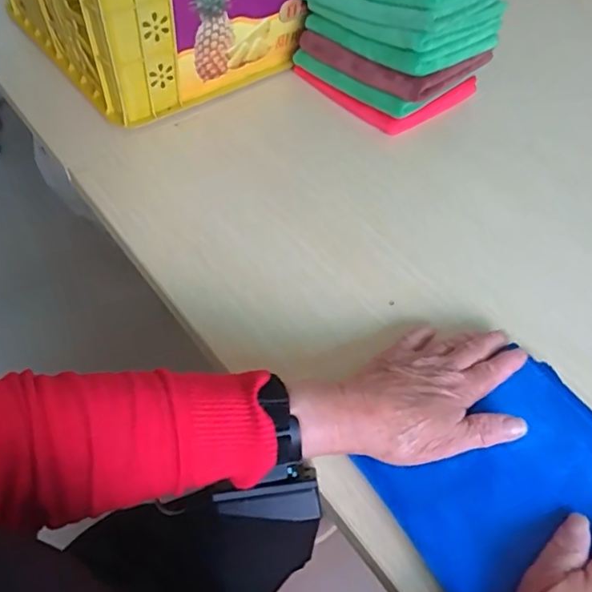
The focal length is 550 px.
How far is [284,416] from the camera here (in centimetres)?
34.7

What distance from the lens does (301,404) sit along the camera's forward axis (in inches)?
14.03

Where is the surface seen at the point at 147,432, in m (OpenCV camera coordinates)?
(-0.085, 0.077, 0.320)

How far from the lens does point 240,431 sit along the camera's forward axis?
33.6cm

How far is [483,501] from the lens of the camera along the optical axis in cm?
37.9

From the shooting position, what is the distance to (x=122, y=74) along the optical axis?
0.600m

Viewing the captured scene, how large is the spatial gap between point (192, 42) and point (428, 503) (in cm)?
53.3

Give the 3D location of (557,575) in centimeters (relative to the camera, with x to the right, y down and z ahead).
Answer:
(14.7, 15.7, 33.2)

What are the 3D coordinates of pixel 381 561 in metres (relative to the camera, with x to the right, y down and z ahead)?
(0.056, 0.175, 0.383)

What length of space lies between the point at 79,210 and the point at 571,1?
1.326m

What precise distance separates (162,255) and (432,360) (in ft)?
0.920

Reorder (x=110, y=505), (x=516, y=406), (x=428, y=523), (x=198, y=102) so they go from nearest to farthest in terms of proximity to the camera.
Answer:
(x=110, y=505) → (x=428, y=523) → (x=516, y=406) → (x=198, y=102)

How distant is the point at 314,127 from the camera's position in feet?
2.221

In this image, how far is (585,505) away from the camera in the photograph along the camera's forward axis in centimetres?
38.0

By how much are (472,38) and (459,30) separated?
0.038 m

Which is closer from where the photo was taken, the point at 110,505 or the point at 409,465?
the point at 110,505

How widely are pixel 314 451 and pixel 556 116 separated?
0.523 meters

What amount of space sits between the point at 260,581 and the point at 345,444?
381 mm

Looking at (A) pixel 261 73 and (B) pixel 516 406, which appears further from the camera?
(A) pixel 261 73

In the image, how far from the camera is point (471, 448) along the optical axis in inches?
15.49

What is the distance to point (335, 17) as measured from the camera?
2.089 feet

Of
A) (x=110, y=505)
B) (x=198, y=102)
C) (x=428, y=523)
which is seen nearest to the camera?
(x=110, y=505)

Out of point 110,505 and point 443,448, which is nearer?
point 110,505
